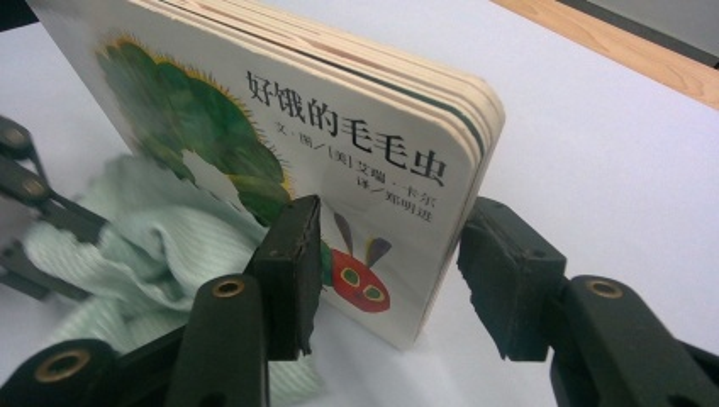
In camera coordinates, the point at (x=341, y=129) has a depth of 7.6 centimeters.
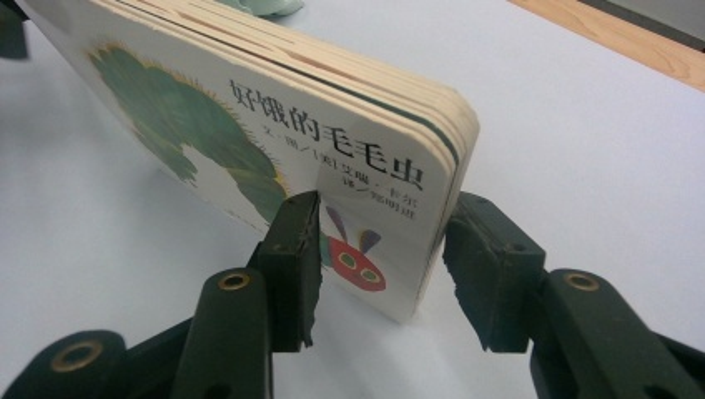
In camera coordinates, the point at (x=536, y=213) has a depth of 20.1 centimeters.
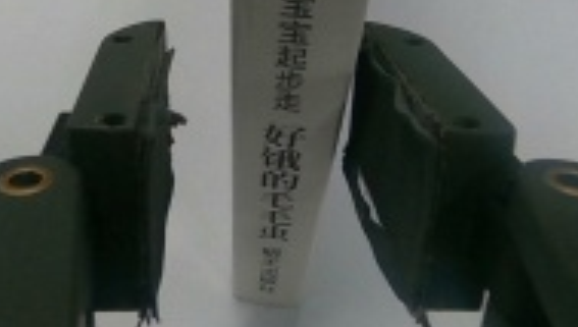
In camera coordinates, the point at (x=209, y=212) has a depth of 17.2 centimeters.
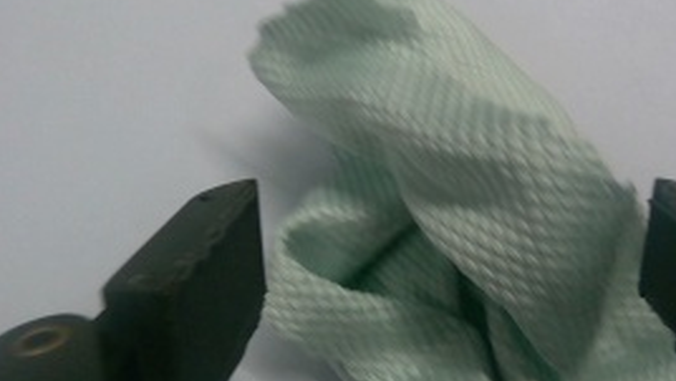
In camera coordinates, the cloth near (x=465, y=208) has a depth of 10.8 centimeters.
